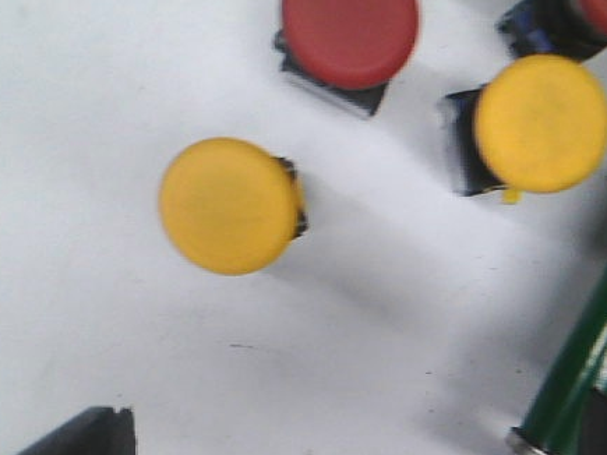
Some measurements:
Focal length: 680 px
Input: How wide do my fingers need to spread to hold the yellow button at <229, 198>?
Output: The physical width of the yellow button at <229, 198> comes out to 3.8 cm.
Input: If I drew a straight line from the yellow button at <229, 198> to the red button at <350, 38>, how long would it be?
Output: Going straight from the yellow button at <229, 198> to the red button at <350, 38> covers 5.4 cm.
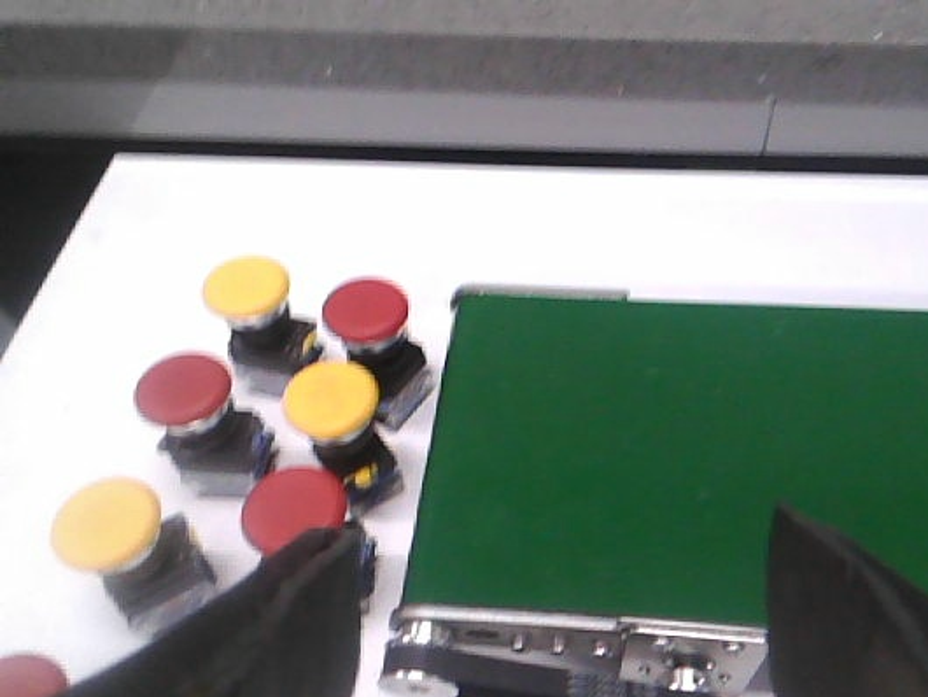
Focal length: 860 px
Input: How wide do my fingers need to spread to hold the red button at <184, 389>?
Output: The physical width of the red button at <184, 389> comes out to 3.8 cm.
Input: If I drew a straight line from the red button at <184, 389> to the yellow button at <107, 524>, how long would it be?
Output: Going straight from the red button at <184, 389> to the yellow button at <107, 524> covers 6.1 cm.
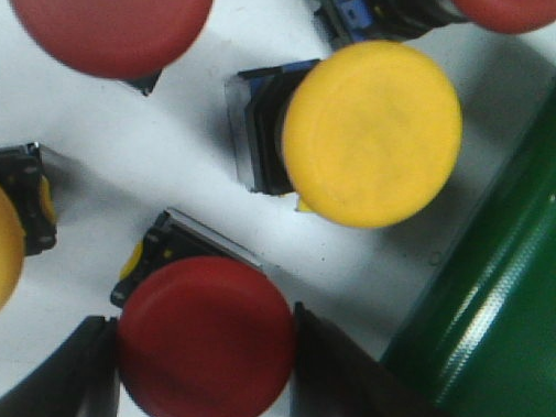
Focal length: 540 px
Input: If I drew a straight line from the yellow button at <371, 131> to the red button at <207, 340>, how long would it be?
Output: Going straight from the yellow button at <371, 131> to the red button at <207, 340> covers 5.5 cm.
